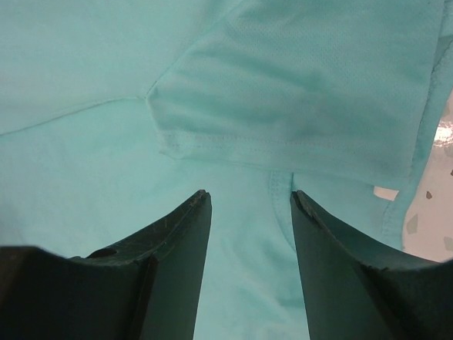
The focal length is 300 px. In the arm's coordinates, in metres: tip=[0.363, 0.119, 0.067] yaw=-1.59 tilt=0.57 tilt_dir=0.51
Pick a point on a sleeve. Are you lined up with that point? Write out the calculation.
Sleeve: at (308, 100)
Spot straight below the gripper: (277, 155)
Offset right in the image: about 0.018 m
Offset up in the image: about 0.037 m
Image right, in the arm's axes = (cos(yaw), sin(yaw)) = (cos(-1.59), sin(-1.59)) = (-0.019, -1.000)
Image up, in the arm's axes = (-sin(yaw), cos(yaw)) = (1.000, -0.019)
Move = offset right * image right + offset up * image up = 0.018 * (-0.019, -1.000) + 0.037 * (1.000, -0.019) = (0.037, -0.019) m
New position = tip + move = (0.363, 0.119) + (0.037, -0.019) = (0.400, 0.100) m
Length of the move = sqrt(0.037^2 + (-0.019)^2) = 0.042 m
Lined up (within 0.02 m)? 0.042 >= 0.02, so no
